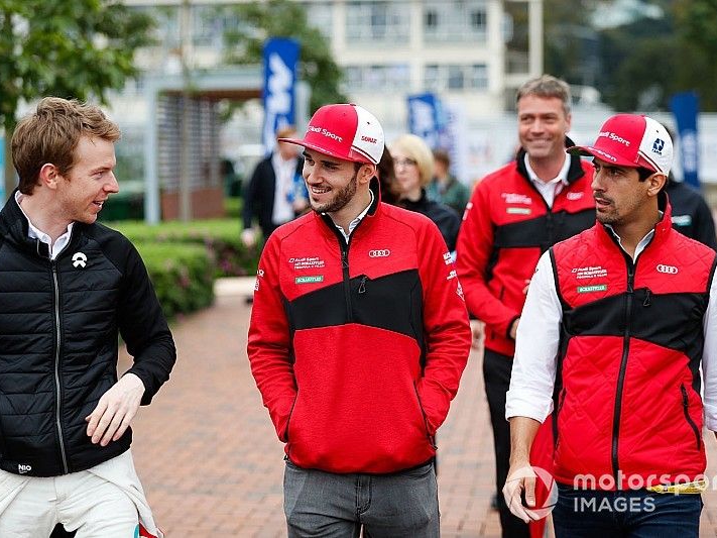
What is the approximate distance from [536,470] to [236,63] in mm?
38859

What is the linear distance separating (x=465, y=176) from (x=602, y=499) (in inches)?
1292

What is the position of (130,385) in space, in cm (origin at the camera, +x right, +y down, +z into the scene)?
(-66, 34, 364)

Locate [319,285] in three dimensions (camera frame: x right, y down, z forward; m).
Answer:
(-0.12, 0.05, 3.79)

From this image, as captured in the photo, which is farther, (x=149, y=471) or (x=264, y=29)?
(x=264, y=29)

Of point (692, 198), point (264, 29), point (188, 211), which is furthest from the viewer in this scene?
point (264, 29)

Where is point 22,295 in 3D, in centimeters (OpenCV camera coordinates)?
(-96, 8, 360)

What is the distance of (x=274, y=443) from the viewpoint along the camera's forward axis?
884cm

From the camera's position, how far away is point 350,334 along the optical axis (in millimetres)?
3754

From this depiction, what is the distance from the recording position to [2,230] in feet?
12.0

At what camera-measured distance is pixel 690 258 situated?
3675 mm

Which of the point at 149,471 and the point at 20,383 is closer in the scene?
the point at 20,383

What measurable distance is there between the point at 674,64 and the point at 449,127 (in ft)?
175

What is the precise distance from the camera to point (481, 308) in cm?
531

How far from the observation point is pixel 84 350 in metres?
3.64

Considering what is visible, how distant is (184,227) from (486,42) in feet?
175

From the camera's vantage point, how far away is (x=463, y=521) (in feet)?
21.9

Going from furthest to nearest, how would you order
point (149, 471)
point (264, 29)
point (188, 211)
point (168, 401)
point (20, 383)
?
point (264, 29), point (188, 211), point (168, 401), point (149, 471), point (20, 383)

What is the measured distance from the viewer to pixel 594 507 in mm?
3588

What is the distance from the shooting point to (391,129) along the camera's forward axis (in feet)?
165

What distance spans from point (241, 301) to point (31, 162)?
13.5 metres

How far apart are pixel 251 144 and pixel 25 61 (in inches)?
2125
